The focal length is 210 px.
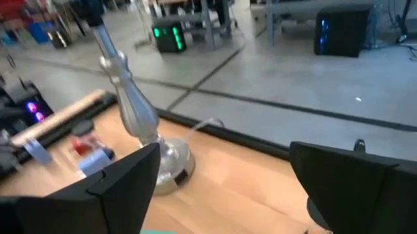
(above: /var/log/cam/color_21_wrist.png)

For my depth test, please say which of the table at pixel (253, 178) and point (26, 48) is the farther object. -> Of the two, the table at pixel (253, 178) and point (26, 48), the farther is point (26, 48).
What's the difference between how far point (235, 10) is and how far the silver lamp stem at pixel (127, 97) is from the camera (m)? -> The additional distance from the camera to point (235, 10), beyond the silver lamp stem at pixel (127, 97), is 4.8 metres.
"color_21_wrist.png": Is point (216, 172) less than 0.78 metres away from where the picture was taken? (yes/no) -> yes
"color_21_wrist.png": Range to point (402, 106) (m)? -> Point (402, 106) lies at roughly 1.6 metres from the camera.
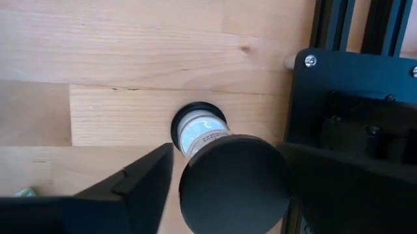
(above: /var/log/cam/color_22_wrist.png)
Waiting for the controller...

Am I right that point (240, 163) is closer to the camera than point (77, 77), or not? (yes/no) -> yes
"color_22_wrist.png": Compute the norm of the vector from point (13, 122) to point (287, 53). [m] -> Point (13, 122) and point (287, 53) sit about 0.2 metres from each other.
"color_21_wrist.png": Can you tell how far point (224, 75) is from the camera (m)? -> Seen from the camera, point (224, 75) lies at a depth of 2.6 metres.
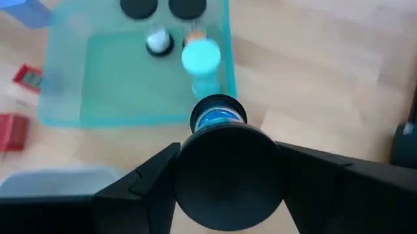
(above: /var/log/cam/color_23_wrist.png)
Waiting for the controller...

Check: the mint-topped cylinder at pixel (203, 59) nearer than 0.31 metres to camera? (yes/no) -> yes
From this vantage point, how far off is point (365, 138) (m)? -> The image puts point (365, 138) at a depth of 0.3 metres.
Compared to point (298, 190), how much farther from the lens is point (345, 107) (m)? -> How much farther point (345, 107) is than point (298, 190) from the camera: 0.2 metres.
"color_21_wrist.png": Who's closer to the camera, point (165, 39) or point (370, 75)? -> When point (165, 39) and point (370, 75) are compared by distance to the camera, the closer is point (370, 75).
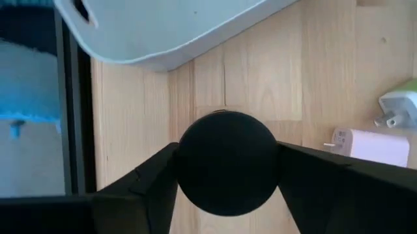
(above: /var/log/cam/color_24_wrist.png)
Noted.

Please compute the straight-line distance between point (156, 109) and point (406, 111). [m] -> The distance of point (156, 109) from point (406, 111) is about 0.2 metres.
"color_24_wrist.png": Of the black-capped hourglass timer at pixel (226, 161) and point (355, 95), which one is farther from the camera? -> Comparing the black-capped hourglass timer at pixel (226, 161) and point (355, 95), the more distant object is point (355, 95).
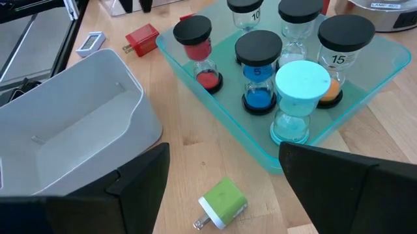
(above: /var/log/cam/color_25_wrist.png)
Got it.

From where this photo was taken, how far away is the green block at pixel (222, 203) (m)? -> In camera coordinates, the green block at pixel (222, 203) has a depth of 0.2 metres.
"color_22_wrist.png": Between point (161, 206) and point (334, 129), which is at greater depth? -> In terms of distance to the camera, between point (161, 206) and point (334, 129) the larger belongs to point (334, 129).
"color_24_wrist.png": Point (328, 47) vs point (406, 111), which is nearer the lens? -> In the comparison between point (328, 47) and point (406, 111), the closer to the camera is point (406, 111).
